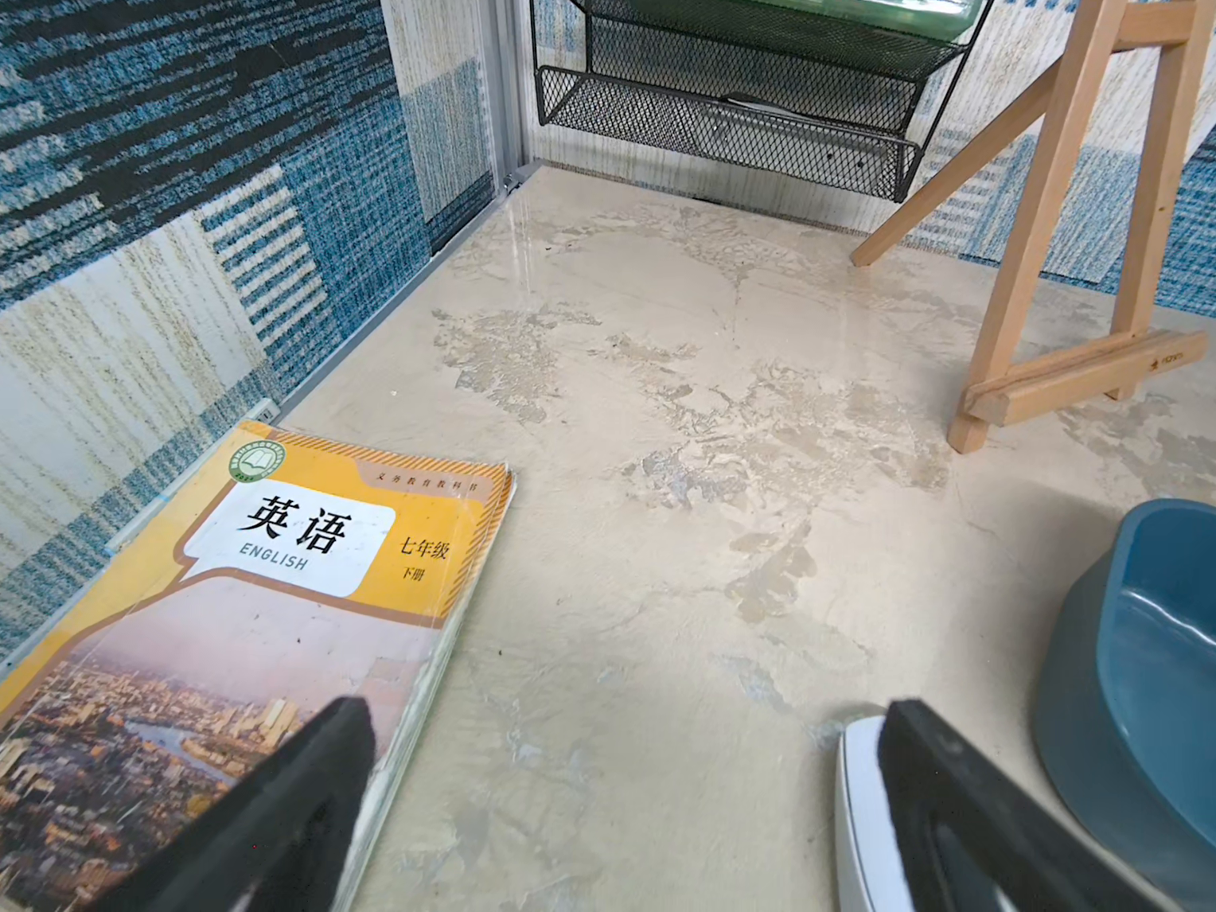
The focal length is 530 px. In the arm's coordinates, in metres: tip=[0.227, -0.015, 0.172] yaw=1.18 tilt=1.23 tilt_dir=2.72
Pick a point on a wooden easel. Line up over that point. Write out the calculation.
Wooden easel: at (1010, 392)
Spot straight below the gripper: (598, 853)
Offset right in the picture ≈ 0.231 m
Offset up in the picture ≈ 0.195 m
Picture right, in the arm's axes = (cos(yaw), sin(yaw)) = (cos(1.18), sin(1.18)) = (0.381, 0.925)
Picture up, in the arm's axes = (-sin(yaw), cos(yaw)) = (-0.925, 0.381)
Move = offset right * picture right + offset up * picture up = 0.231 * (0.381, 0.925) + 0.195 * (-0.925, 0.381) = (-0.092, 0.288) m
Goal = tip + move = (0.227, -0.015) + (-0.092, 0.288) = (0.135, 0.273) m
Length of the move = sqrt((-0.092)^2 + 0.288^2) = 0.302 m
Lined up before moving (within 0.02 m)? 0.302 >= 0.02, so no
